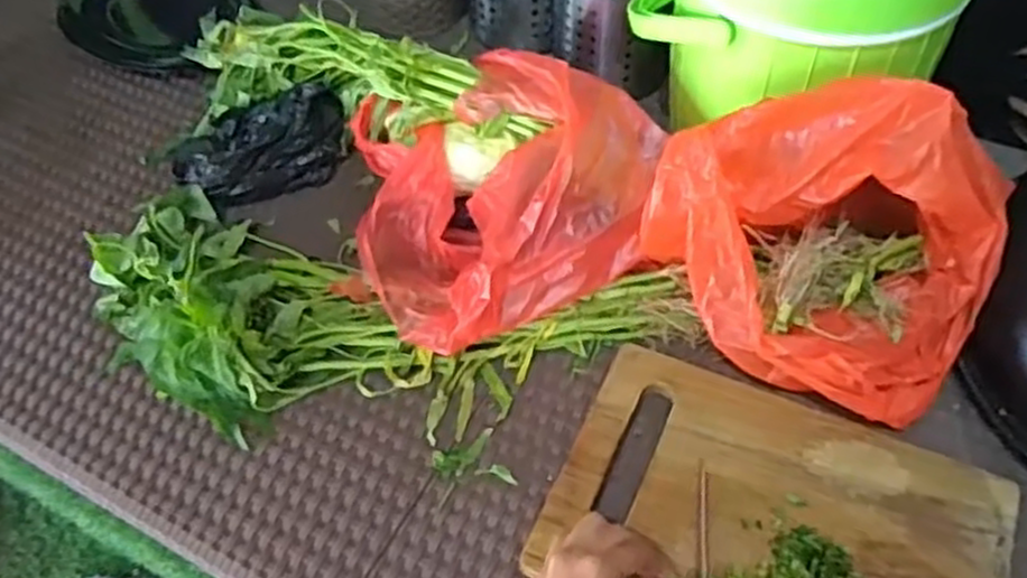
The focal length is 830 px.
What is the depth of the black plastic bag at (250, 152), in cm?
80.8
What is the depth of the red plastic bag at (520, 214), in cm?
71.0
